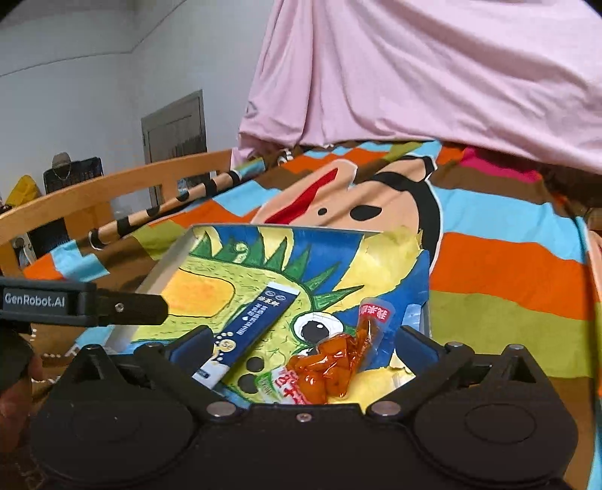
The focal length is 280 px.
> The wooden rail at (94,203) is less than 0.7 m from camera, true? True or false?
true
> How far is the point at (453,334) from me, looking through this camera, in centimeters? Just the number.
26.0
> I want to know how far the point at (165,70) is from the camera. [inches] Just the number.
55.0
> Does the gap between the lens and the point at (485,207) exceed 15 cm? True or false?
true
